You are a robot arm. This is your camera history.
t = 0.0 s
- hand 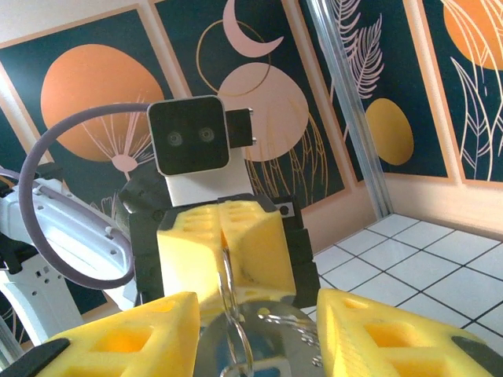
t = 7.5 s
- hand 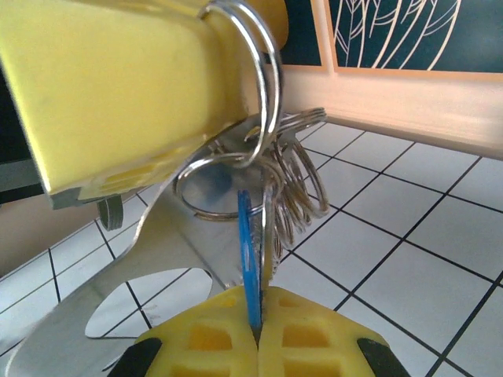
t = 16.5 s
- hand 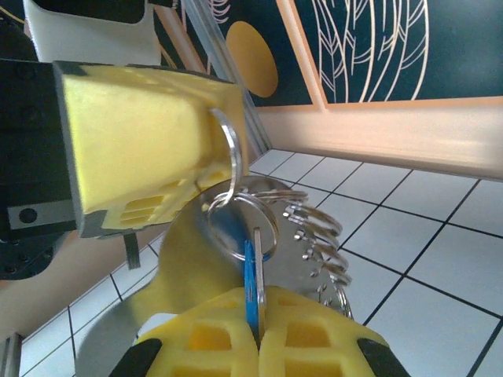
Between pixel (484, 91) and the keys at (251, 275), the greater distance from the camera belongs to pixel (484, 91).
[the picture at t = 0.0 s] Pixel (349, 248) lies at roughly 787 millimetres from the camera.
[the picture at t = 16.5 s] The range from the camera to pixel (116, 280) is 647 millimetres.
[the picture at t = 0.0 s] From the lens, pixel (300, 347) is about 97 millimetres away.
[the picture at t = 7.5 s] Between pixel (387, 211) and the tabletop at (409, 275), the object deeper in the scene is pixel (387, 211).
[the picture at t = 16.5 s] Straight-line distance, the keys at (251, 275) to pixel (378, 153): 578 millimetres.
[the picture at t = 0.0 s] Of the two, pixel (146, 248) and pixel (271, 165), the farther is pixel (271, 165).
